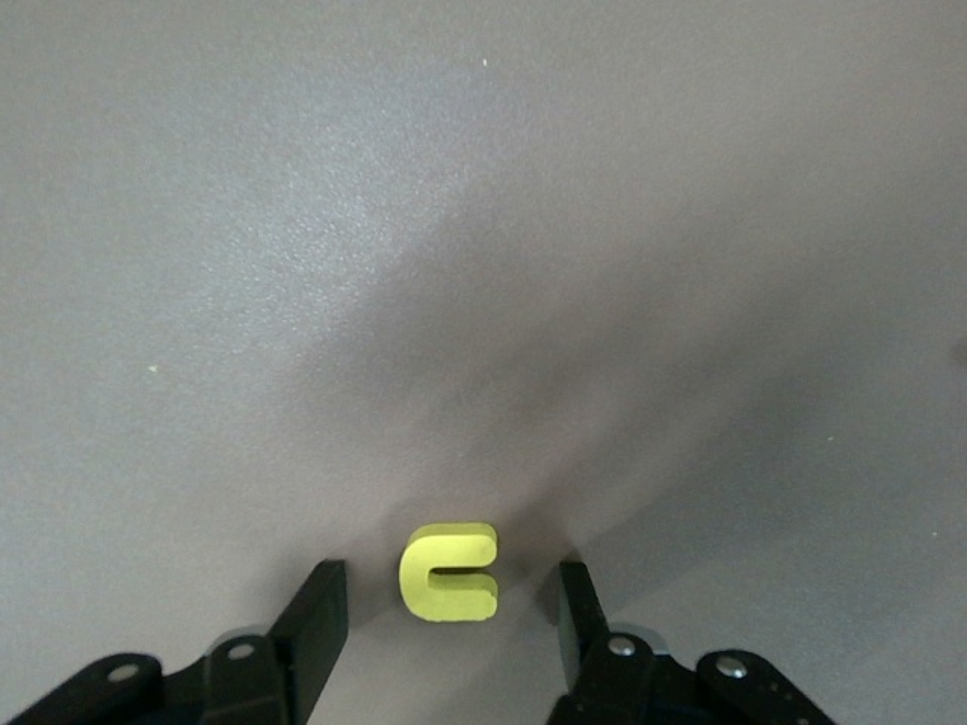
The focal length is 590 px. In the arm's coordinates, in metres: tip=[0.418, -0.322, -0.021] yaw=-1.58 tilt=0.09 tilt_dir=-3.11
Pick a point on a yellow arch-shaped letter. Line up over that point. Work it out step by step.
Yellow arch-shaped letter: pixel (438, 595)
Where the gripper would land: (451, 590)
Offset right in the image ≈ -0.001 m
Offset up in the image ≈ 0.010 m
Image right, in the arm's axes = (cos(yaw), sin(yaw)) = (cos(-1.58), sin(-1.58)) = (-0.009, -1.000)
Image up, in the arm's axes = (-sin(yaw), cos(yaw)) = (1.000, -0.009)
Move = offset right * image right + offset up * image up = -0.001 * (-0.009, -1.000) + 0.010 * (1.000, -0.009) = (0.010, 0.001) m
New position = tip + move = (0.418, -0.322) + (0.010, 0.001) = (0.428, -0.321) m
Distance to move = sqrt(0.010^2 + 0.001^2) = 0.010 m
Lined up already (within 0.02 m)? 0.010 < 0.02, so yes
